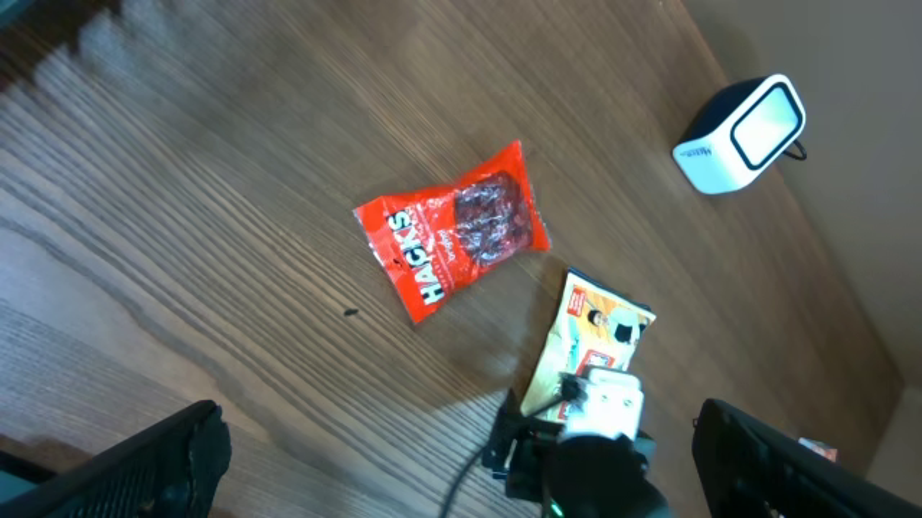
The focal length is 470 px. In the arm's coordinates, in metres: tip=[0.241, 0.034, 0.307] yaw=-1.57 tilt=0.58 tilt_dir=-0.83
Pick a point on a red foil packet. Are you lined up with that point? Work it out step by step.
Red foil packet: pixel (447, 230)
Where the gripper would land: (289, 271)
Error right in the picture: about 0.127 m
Error up in the picture: about 0.035 m
Picture right, in the arm's axes = (cos(yaw), sin(yaw)) = (cos(-1.57), sin(-1.57)) = (0.001, -1.000)
Picture up, in the arm's axes = (-sin(yaw), cos(yaw)) = (1.000, 0.001)
Move = error right * picture right + error up * picture up = 0.127 * (0.001, -1.000) + 0.035 * (1.000, 0.001) = (0.035, -0.127) m
New position = tip + move = (0.241, 0.034) + (0.035, -0.127) = (0.276, -0.093) m
Distance to move = sqrt(0.035^2 + (-0.127)^2) = 0.132 m
Lined up (within 0.02 m)? 0.132 >= 0.02, so no
